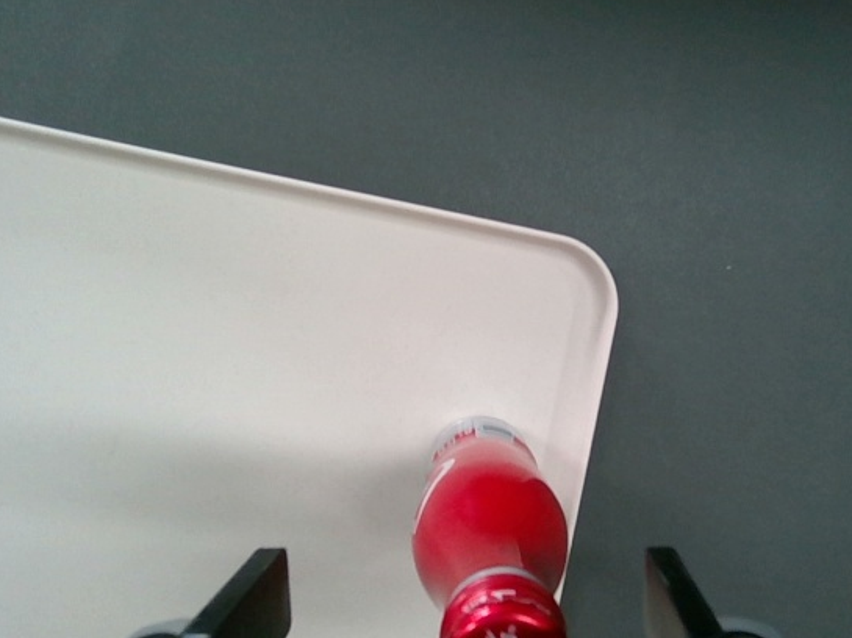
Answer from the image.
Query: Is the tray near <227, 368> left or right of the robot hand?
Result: left
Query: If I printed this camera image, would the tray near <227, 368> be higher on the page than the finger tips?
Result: yes
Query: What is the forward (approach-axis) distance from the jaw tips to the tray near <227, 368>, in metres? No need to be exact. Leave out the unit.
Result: 0.14
